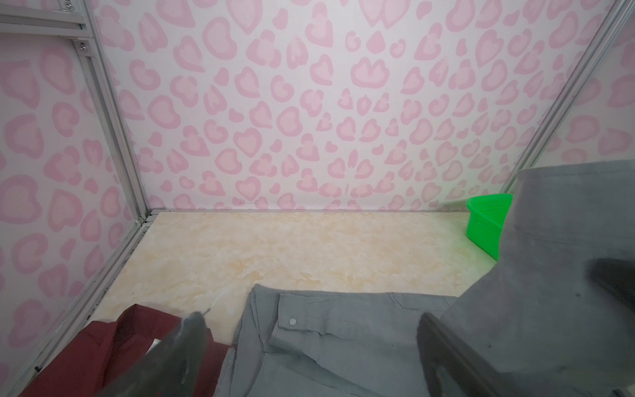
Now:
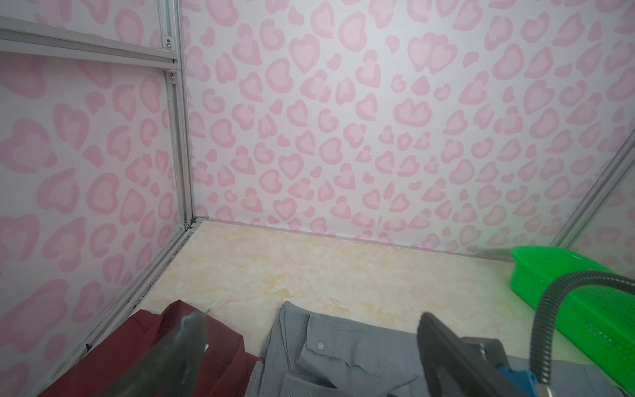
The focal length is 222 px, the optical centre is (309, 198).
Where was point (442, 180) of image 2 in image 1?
[403, 141]
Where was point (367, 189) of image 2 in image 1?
[331, 158]
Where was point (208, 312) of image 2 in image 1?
[172, 309]
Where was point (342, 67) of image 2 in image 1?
[290, 25]
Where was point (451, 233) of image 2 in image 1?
[414, 192]
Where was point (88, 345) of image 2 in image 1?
[38, 368]
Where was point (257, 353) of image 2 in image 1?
[228, 341]
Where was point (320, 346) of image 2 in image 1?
[293, 322]
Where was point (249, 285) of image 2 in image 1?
[217, 273]
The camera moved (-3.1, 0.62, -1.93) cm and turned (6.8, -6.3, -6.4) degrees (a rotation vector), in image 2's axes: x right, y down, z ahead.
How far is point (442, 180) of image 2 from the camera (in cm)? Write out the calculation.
In image 1: (403, 141)
Lens distortion: small
Without the rotation = (403, 141) rotated by (-6.8, 6.3, 6.4) degrees = (436, 178)
Parallax in x = 436 − 442 = -6 px, too small to triangulate
Estimated depth ≈ 65.9 cm
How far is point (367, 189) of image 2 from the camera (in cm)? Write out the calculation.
In image 1: (331, 158)
Lens distortion: small
Without the rotation = (331, 158) rotated by (-6.8, 6.3, 6.4) degrees = (358, 188)
Parallax in x = 358 − 367 = -9 px, too small to triangulate
Estimated depth ≈ 66.9 cm
